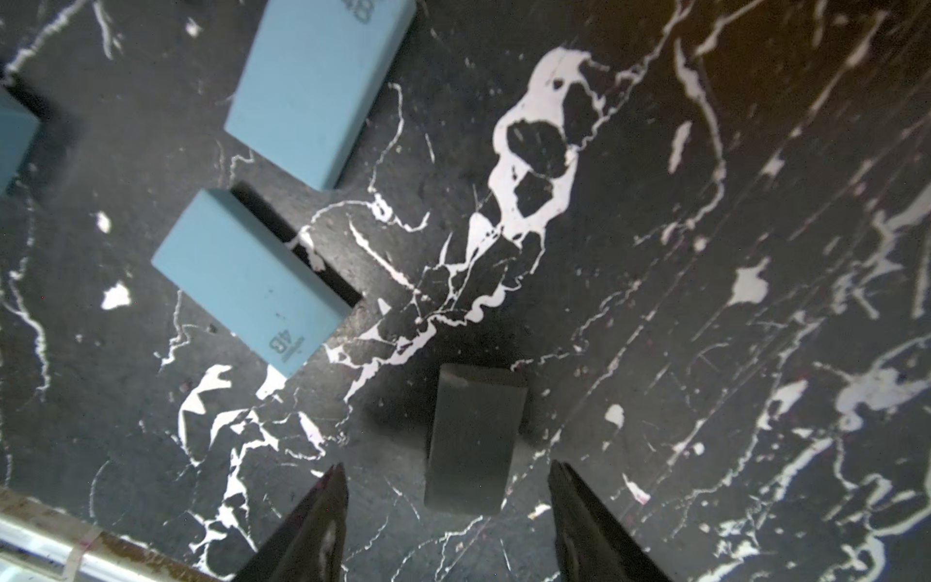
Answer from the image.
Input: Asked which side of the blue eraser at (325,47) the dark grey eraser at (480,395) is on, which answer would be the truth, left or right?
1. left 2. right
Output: 2
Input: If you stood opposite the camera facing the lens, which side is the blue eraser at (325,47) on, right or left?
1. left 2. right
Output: 2
